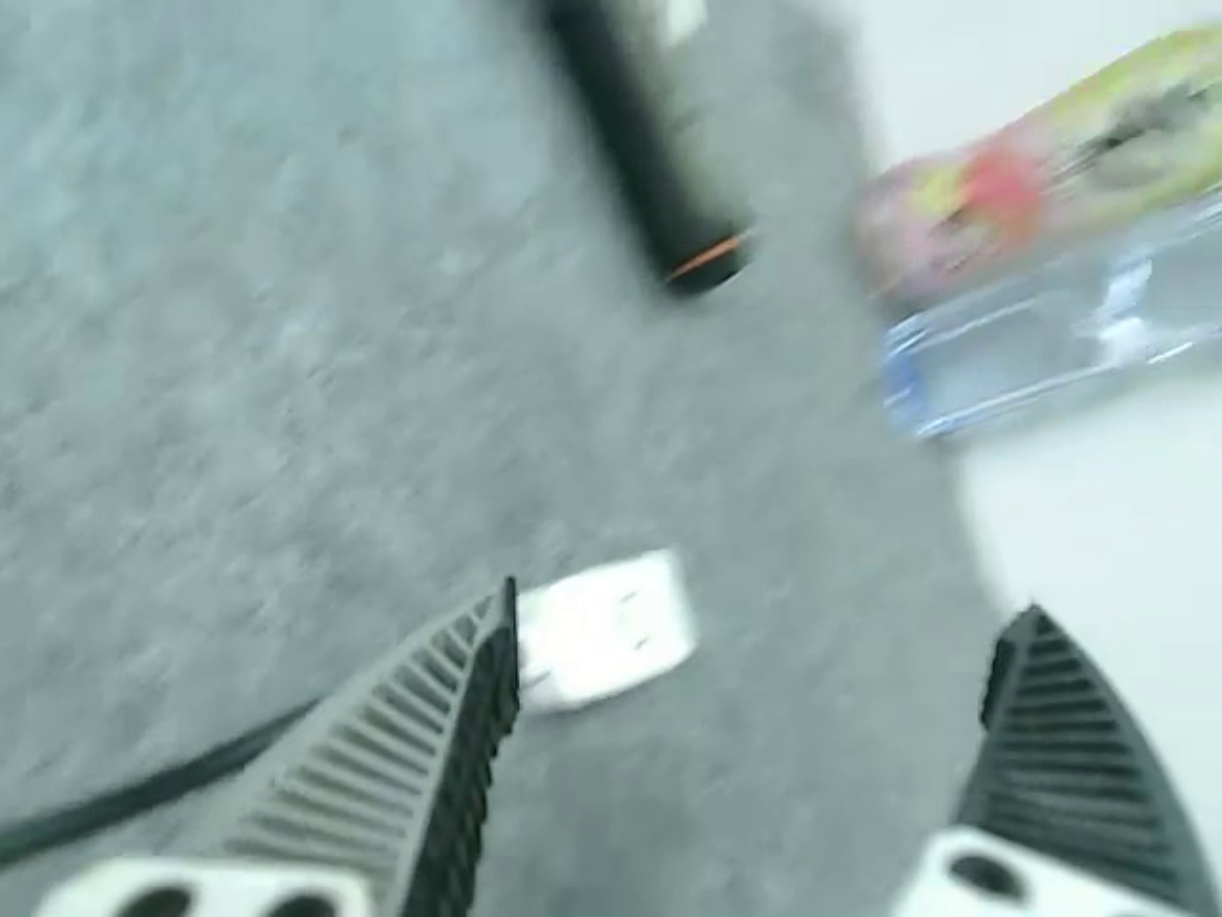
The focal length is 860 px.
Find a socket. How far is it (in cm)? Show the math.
Pixel: (602, 627)
Edges: (581, 572), (618, 694)
Span in the image = √((618 − 581)² + (694 − 572)²) = 127 px
Real span ≈ 3.1 cm
Depth = focal length × real span ÷ span in the image = 860 × 3.1 ÷ 127 = 21.0 cm
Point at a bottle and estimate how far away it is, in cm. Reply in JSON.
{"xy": [1022, 339], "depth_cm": 41.6}
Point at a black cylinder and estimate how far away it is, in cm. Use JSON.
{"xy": [640, 134], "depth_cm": 28.4}
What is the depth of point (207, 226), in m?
0.186
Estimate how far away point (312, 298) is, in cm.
20.0
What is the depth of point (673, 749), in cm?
24.4
